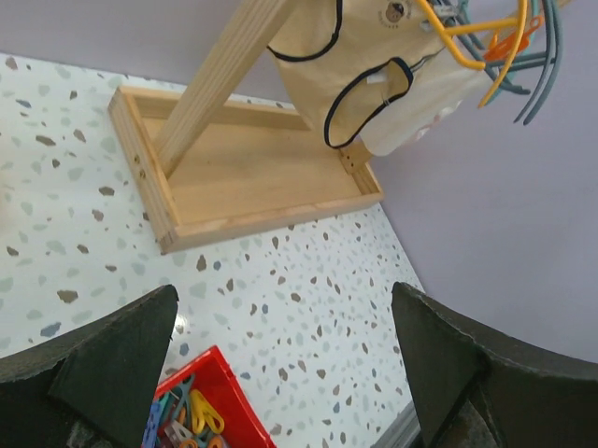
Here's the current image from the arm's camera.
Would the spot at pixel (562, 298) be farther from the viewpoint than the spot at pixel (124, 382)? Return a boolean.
true
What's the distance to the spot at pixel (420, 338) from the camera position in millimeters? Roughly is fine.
114 millimetres
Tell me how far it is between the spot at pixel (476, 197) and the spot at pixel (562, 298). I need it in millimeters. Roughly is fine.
268 millimetres
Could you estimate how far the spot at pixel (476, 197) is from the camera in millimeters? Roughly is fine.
821 millimetres
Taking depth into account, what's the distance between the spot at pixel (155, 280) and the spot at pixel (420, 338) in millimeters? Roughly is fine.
425 millimetres
